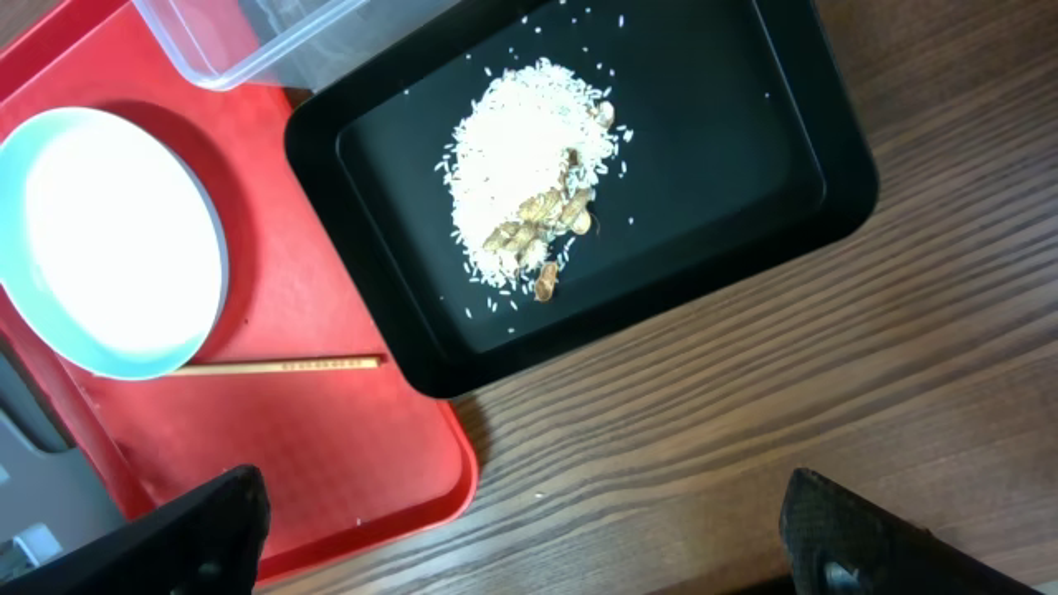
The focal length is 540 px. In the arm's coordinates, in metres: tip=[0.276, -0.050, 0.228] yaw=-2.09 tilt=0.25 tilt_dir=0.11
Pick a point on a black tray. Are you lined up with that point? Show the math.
Black tray: pixel (748, 187)
Spot straight below the gripper: (585, 269)
Gap right in the image ≈ 0.088 m
Gap up in the image ≈ 0.049 m
Image right, in the arm's axes = (cos(yaw), sin(yaw)) = (cos(-2.09), sin(-2.09)) = (-0.496, -0.868)
Image up, in the arm's axes = (-sin(yaw), cos(yaw)) = (0.868, -0.496)
Move = gap right × image right + gap up × image up = 0.088 × (-0.496, -0.868) + 0.049 × (0.868, -0.496) = (-0.001, -0.101) m
Target = tip + move = (0.276, -0.050) + (-0.001, -0.101) = (0.275, -0.151) m
Distance to move = √((-0.001)² + (-0.101)²) = 0.101 m
Lined up (within 0.02 m)? 0.101 ≥ 0.02, so no
